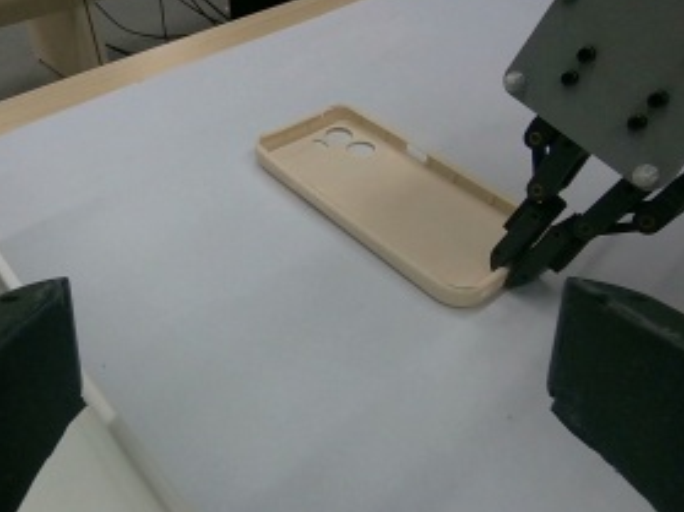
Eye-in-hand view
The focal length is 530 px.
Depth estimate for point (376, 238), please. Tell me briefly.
Close to 0.280 m.
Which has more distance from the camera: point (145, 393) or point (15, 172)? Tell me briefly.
Point (15, 172).
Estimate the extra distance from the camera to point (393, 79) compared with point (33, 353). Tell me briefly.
0.357 m.
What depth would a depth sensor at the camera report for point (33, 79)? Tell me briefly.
1.801 m from the camera.
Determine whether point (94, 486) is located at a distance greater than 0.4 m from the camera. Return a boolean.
False
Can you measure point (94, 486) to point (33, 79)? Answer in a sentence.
My estimate is 2.051 m.
